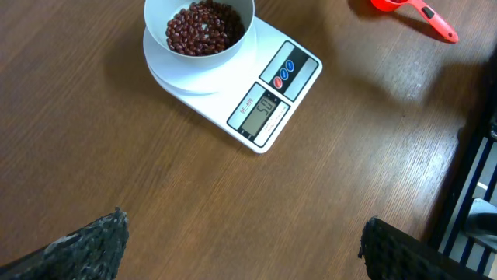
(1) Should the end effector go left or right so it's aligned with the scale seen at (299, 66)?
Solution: right
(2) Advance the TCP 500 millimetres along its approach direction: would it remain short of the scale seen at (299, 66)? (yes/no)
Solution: no
